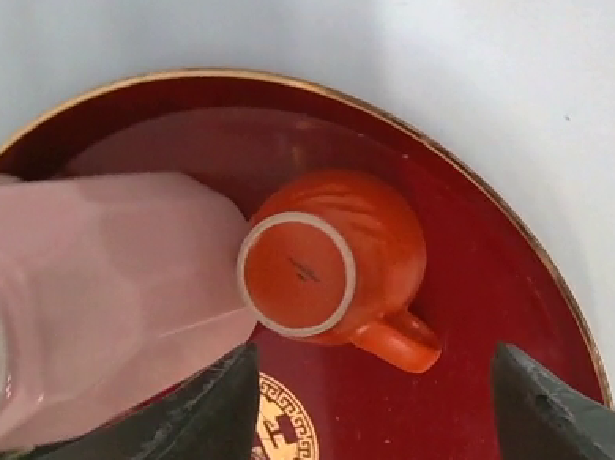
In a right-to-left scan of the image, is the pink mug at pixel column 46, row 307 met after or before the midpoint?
After.
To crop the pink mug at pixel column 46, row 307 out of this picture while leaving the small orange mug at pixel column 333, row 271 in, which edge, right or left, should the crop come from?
Left.
